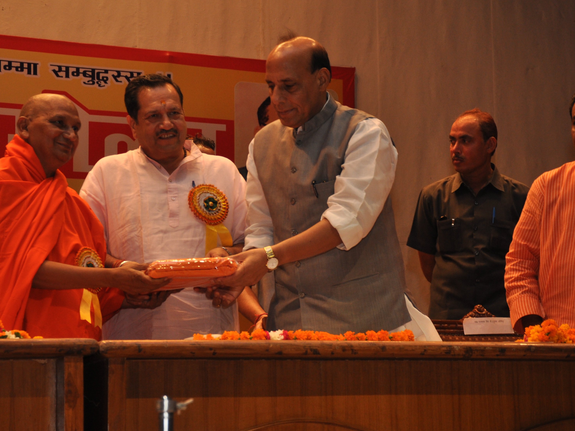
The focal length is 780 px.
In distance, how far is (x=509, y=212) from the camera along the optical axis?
13.6ft

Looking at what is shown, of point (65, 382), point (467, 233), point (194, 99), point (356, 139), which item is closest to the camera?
point (65, 382)

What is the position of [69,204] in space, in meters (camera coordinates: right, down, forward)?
(-0.82, -0.04, 2.92)

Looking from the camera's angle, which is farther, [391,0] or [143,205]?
[391,0]

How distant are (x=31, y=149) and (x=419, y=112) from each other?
3.37 metres

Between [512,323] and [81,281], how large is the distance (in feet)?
5.54

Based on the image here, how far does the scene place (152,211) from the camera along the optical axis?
10.1ft

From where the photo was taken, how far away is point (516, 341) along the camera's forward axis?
8.61ft

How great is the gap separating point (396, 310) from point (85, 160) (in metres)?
2.72

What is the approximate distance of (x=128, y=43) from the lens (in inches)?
196

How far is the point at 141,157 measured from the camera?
3205mm

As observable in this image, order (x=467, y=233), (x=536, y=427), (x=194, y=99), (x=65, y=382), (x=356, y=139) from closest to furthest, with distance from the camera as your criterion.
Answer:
1. (x=65, y=382)
2. (x=536, y=427)
3. (x=356, y=139)
4. (x=467, y=233)
5. (x=194, y=99)

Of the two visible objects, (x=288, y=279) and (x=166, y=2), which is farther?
(x=166, y=2)

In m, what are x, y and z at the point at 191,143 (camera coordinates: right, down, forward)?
(-0.41, -0.31, 3.36)

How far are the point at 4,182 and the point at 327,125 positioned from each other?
116cm

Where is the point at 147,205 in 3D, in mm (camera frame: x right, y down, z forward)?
(-555, -40, 3087)

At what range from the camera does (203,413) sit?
1769 millimetres

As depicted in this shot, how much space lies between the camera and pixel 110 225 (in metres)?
3.15

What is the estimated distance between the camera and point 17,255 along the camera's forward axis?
2694 millimetres

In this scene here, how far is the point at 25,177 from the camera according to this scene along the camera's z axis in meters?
2.88

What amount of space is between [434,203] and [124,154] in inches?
72.6

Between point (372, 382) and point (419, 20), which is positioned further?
point (419, 20)

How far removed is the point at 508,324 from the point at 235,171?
131cm
